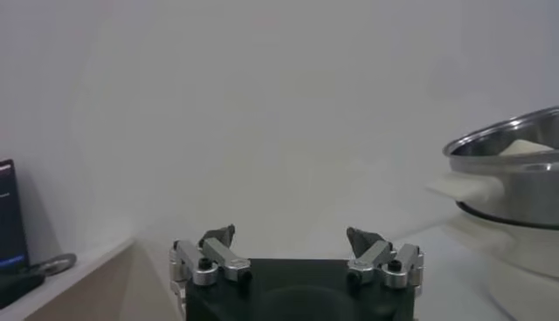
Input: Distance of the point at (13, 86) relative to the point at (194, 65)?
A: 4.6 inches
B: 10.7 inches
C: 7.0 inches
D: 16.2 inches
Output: D
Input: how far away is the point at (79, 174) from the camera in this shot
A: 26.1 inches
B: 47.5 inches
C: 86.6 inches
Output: A
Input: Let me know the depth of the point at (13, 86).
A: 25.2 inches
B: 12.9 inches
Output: A
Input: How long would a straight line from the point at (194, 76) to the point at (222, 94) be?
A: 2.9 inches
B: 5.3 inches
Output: A
